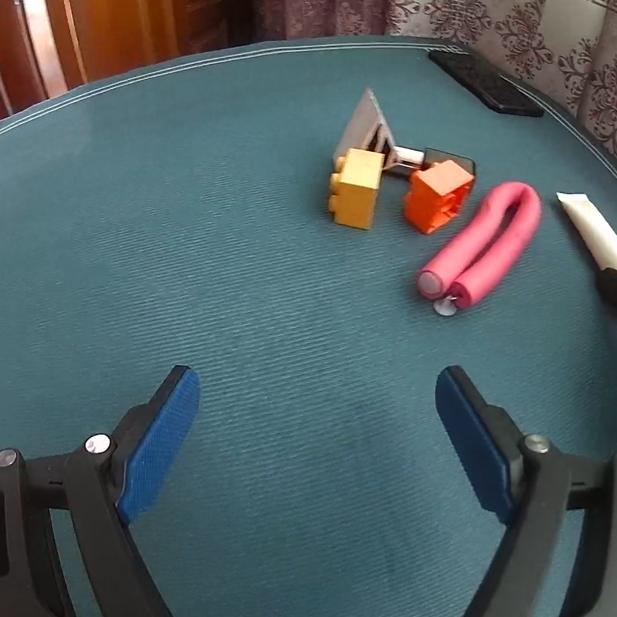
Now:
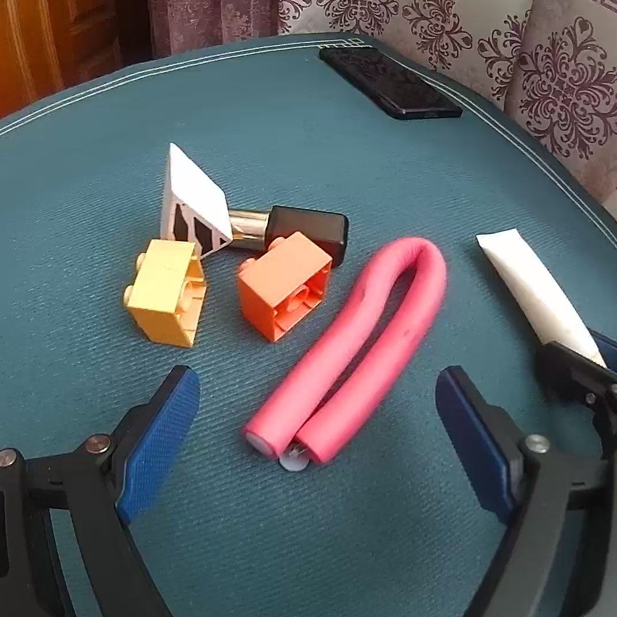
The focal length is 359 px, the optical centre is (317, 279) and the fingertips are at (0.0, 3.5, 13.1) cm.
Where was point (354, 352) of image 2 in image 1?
[487, 240]
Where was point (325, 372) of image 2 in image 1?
[472, 246]
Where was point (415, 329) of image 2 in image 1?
[522, 234]
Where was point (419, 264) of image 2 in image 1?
[522, 199]
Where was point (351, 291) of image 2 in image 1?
[479, 207]
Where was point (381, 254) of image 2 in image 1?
[499, 188]
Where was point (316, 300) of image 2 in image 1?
[453, 213]
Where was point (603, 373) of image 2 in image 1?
out of view
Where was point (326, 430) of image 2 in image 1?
[474, 282]
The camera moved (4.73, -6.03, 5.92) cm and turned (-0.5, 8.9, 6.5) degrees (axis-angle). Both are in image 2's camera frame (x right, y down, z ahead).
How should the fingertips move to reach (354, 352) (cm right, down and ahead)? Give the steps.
Same point in image 1: (487, 240)
Lens distortion: noticeable, but triangulation still works here
Corrected for the turn = (487, 240) rotated by (0.5, -8.9, -6.5) degrees = (418, 224)
Shift in y = 224 - 352 = -128 px
Pixels from centre = 224 - 279 = -55 px
Depth = (focal length · move down - pixels from centre · move ahead) / shift = (359 · (-6.03) - (-55) · 5.92) / (-128) = (-2164.77 - (-325.6)) / (-128) = -1839.17 / (-128) = 14.4 cm
Right of the camera = (x - centre x) · depth / focal length = (354 - 317) · 14.4 / 359 = 1.5 cm
Down from the camera = (y - centre y) · depth / focal length = (352 - 279) · 14.4 / 359 = 2.9 cm
Offset = (right, down, depth) - fingertips = (1.5, 2.9, 14.4) - (0.0, 3.5, 13.1) = (1.5, -0.6, 1.3) cm
If I closed now, would that point be between the fingertips? maybe
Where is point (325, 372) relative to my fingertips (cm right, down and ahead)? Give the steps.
Same point in image 1: (472, 246)
Lens distortion: small
Corrected for the turn = (472, 246) rotated by (0.5, -8.9, -6.5) degrees = (405, 231)
Shift in y = 231 - 372 = -141 px
Pixels from centre = 231 - 279 = -48 px
Depth = (focal length · move down - pixels from centre · move ahead) / shift = (359 · (-6.03) - (-48) · 5.92) / (-141) = (-2164.77 - (-284.16)) / (-141) = -1880.61 / (-141) = 13.3 cm
Right of the camera = (x - centre x) · depth / focal length = (325 - 317) · 13.3 / 359 = 0.3 cm
Down from the camera = (y - centre y) · depth / focal length = (372 - 279) · 13.3 / 359 = 3.4 cm
Offset = (right, down, depth) - fingertips = (0.3, 3.4, 13.3) - (0.0, 3.5, 13.1) = (0.3, -0.1, 0.2) cm
If I closed now, would that point be between the fingertips? yes
